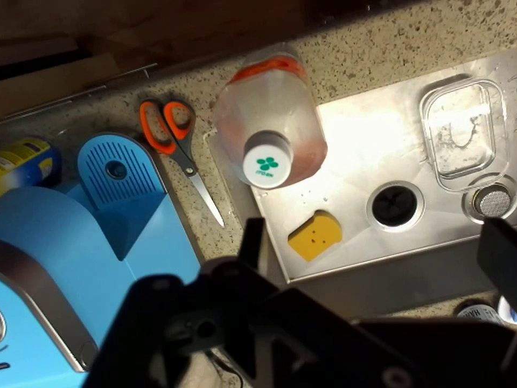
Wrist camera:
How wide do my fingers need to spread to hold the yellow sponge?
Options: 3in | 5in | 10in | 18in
3in
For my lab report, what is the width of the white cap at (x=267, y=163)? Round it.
1in.
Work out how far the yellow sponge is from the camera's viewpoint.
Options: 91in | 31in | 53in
31in
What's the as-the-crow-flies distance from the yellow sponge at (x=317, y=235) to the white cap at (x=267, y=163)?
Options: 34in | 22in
22in
